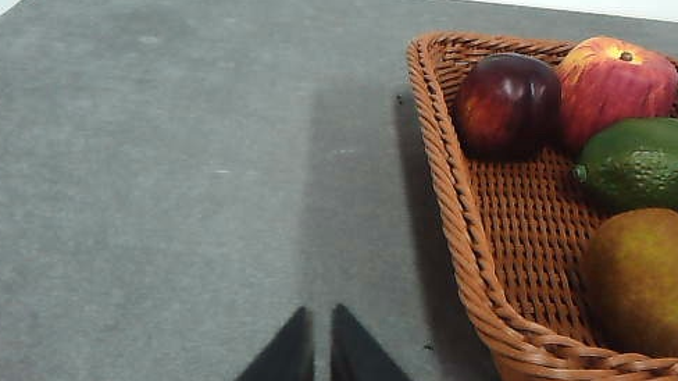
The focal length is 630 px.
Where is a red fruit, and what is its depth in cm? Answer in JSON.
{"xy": [617, 88], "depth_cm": 35.9}
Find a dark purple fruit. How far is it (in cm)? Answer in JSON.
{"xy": [507, 104], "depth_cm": 36.0}
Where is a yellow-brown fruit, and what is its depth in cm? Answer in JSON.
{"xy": [667, 281], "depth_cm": 24.3}
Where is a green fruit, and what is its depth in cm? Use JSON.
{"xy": [653, 163], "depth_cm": 32.2}
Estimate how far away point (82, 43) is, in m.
0.50
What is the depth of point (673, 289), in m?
0.24
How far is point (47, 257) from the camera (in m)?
0.29
